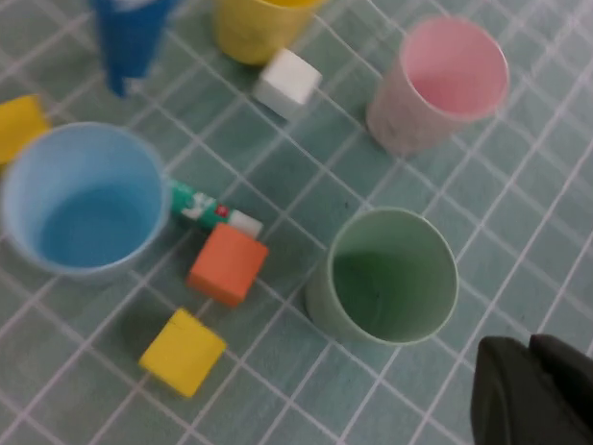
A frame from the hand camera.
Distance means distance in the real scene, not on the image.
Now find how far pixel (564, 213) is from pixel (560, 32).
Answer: Roughly 185 mm
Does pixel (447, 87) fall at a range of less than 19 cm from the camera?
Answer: No
